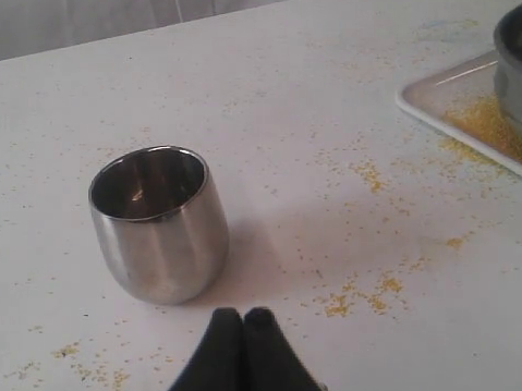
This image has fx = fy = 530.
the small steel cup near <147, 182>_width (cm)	6.9
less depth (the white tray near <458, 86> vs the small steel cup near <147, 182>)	small steel cup
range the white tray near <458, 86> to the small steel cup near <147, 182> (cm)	30.2
